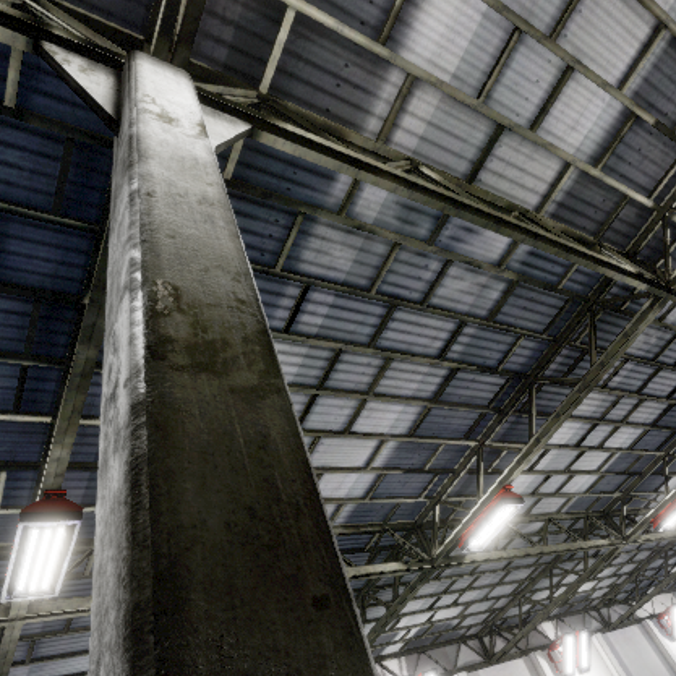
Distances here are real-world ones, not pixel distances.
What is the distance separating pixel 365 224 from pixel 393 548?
898 centimetres

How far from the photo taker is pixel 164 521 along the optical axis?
3.54 ft

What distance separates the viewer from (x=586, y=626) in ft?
72.2

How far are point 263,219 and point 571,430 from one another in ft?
30.4

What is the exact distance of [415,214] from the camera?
6.82 m

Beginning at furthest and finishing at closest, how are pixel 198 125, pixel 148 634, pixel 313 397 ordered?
pixel 313 397
pixel 198 125
pixel 148 634

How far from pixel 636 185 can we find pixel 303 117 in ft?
17.7

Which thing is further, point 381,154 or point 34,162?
point 381,154

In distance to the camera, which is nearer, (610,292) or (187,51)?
(187,51)

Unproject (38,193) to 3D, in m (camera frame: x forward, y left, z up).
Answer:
(5.50, 2.90, 1.43)

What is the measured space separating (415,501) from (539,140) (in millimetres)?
8210

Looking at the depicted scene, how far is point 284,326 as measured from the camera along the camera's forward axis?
737 centimetres

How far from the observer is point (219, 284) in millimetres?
1855

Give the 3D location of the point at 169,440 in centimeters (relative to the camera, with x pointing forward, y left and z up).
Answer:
(124, 37, -23)

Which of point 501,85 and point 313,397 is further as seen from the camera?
point 313,397

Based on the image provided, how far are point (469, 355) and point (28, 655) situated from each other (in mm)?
9994

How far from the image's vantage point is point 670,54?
628 cm

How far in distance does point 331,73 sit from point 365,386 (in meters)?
4.88

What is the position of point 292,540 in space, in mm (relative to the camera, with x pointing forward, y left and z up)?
(1151, 90, -437)

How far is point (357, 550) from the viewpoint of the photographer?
12.2m

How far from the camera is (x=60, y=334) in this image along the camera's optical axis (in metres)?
6.57

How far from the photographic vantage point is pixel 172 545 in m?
1.04

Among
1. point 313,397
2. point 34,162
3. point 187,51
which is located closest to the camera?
point 187,51
